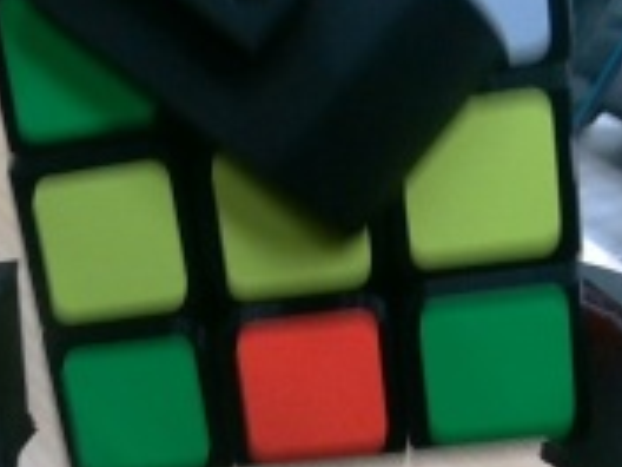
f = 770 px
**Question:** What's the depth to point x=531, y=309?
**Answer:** about 0.068 metres

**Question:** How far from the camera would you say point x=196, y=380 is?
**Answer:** about 0.067 metres

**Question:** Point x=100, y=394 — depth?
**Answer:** about 0.068 metres

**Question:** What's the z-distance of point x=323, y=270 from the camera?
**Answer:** about 0.066 metres

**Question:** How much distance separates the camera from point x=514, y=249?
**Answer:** about 0.067 metres

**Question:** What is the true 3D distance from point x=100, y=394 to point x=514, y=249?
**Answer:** about 0.038 metres

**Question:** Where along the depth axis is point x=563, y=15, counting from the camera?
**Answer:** about 0.065 metres

